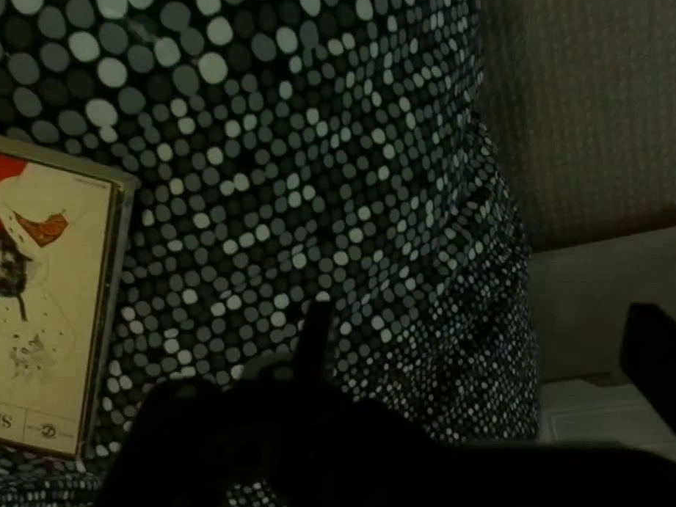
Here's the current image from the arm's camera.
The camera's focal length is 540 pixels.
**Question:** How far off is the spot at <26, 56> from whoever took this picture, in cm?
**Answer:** 24.4 centimetres

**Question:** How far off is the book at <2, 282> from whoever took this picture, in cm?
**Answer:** 28.8 centimetres

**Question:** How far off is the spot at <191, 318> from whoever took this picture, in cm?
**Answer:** 29.6 centimetres

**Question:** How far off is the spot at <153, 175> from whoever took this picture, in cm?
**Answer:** 26.6 centimetres

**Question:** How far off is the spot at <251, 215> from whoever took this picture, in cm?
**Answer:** 28.2 centimetres

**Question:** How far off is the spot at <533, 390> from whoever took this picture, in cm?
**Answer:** 46.4 centimetres

